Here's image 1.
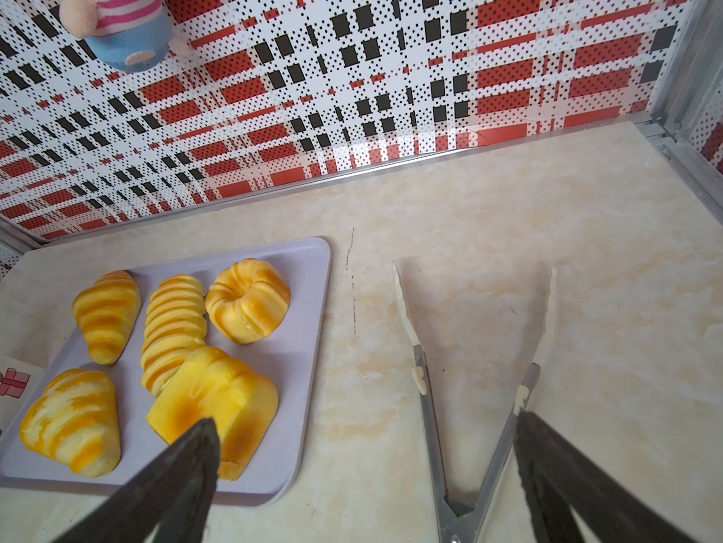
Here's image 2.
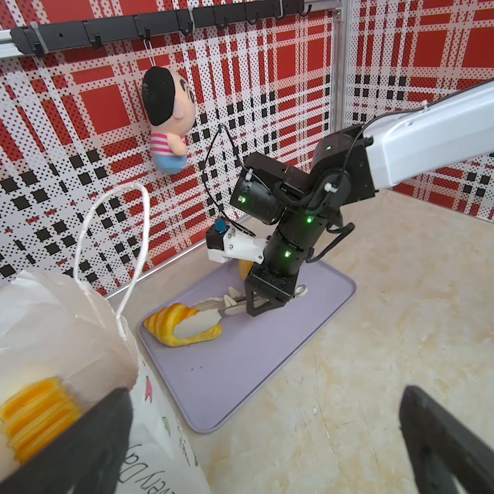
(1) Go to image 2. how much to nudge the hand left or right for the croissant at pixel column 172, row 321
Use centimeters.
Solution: Left: 16 cm.
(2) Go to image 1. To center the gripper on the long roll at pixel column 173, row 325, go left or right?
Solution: Left.
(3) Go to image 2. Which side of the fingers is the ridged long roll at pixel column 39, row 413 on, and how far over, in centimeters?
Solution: Left: 24 cm.
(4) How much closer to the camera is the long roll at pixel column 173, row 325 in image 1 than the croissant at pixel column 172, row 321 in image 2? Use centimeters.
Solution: 14 cm.
